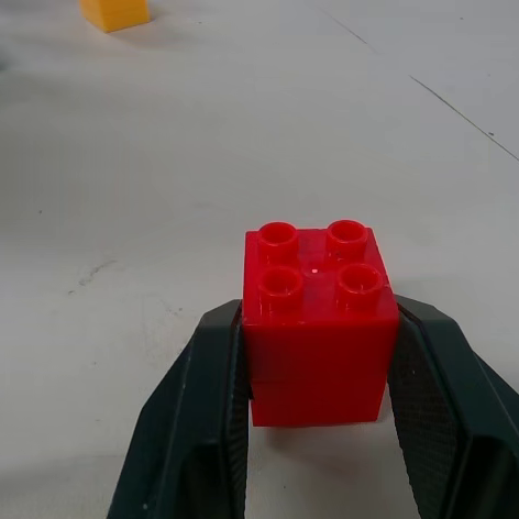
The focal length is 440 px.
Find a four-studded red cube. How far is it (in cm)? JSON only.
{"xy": [319, 320], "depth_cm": 7.8}
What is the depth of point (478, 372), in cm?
6.6
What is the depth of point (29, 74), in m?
0.24
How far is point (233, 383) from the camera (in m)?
0.07
